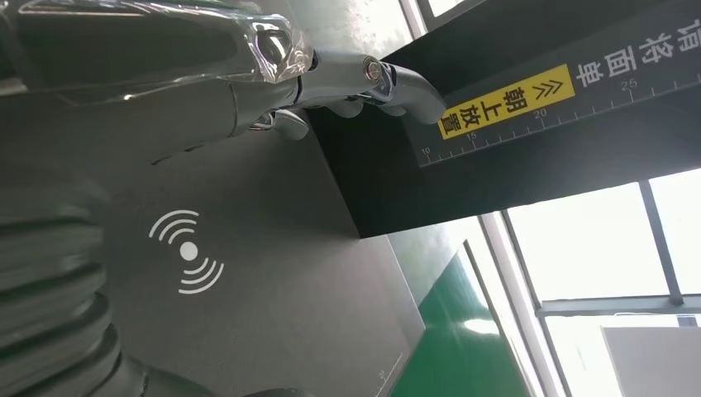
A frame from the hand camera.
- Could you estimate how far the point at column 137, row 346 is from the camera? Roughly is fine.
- roughly 0.19m
